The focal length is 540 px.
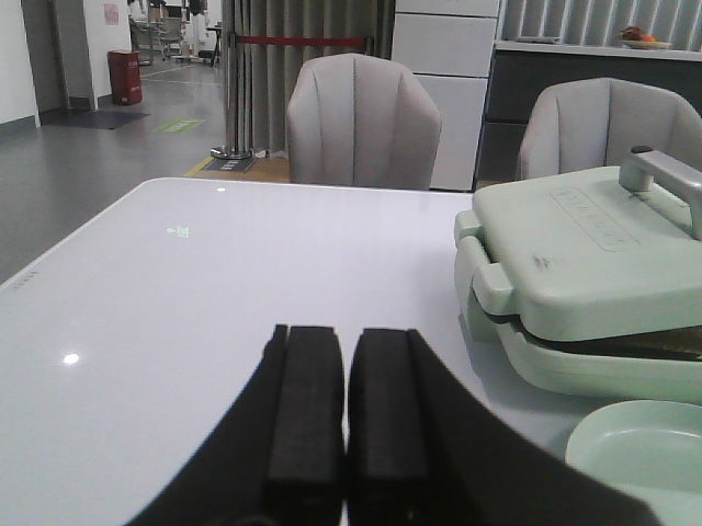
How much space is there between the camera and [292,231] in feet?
2.323

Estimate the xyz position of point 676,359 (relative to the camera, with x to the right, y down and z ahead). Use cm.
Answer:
(22.0, 8.2, 36.8)

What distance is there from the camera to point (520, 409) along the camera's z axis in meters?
0.397

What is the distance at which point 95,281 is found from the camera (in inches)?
21.49

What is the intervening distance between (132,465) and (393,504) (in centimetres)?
31.1

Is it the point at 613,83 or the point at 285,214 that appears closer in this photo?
the point at 285,214

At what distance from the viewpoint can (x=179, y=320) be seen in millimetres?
490

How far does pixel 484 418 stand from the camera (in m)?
0.081

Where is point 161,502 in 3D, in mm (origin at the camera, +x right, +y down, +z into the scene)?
(-22, 31, 63)

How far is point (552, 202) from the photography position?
0.501 m

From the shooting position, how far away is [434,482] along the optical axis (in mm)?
75

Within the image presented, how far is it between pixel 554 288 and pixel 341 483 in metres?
0.322

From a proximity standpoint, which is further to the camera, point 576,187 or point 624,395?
point 576,187

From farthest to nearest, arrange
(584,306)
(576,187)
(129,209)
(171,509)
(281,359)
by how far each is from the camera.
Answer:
1. (129,209)
2. (576,187)
3. (584,306)
4. (281,359)
5. (171,509)

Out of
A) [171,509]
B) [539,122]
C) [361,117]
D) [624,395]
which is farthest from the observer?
[361,117]

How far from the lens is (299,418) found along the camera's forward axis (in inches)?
3.29

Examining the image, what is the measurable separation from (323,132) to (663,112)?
920mm

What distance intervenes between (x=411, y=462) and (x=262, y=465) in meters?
0.023

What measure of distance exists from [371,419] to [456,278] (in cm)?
43.9

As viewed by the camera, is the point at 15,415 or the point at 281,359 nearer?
the point at 281,359

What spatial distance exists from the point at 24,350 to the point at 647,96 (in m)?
1.392

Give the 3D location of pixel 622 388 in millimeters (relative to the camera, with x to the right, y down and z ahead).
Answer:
(186, 103, 373)

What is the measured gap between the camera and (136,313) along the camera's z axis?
0.496 m
